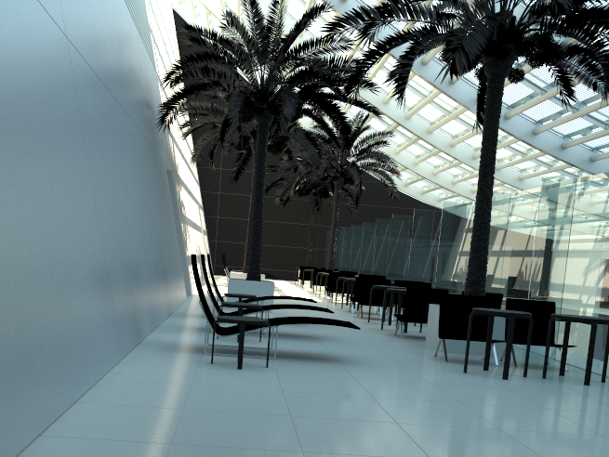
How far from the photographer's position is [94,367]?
684 centimetres

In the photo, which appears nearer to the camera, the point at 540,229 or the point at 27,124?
the point at 27,124

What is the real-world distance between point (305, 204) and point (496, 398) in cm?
3525

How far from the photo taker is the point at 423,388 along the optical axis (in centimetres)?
802

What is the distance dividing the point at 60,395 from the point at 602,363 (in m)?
7.47

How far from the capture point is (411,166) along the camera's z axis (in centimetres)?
3661

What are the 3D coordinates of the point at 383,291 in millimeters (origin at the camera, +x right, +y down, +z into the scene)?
(1790, 1425, 18420)

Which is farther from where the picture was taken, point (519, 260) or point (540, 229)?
point (519, 260)

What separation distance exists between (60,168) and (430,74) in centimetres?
1869

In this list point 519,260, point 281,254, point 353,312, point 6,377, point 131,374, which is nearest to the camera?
point 6,377

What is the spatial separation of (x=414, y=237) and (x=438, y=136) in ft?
35.6

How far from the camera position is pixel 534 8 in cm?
1321

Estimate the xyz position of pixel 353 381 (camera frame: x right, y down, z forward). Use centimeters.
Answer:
(51, 155, 815)

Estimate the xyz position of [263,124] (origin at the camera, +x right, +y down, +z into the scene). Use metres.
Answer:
(-0.88, -2.20, 18.00)

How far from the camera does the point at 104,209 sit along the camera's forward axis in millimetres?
8977

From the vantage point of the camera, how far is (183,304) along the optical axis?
58.6 feet

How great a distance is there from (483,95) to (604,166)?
1198cm

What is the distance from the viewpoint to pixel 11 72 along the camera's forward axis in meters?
5.84

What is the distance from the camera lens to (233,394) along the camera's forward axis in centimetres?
681

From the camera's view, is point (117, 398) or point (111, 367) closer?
point (117, 398)

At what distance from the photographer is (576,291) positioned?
37.9 ft

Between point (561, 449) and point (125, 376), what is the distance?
12.6ft

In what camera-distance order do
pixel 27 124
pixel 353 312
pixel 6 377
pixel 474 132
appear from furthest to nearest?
1. pixel 474 132
2. pixel 353 312
3. pixel 27 124
4. pixel 6 377
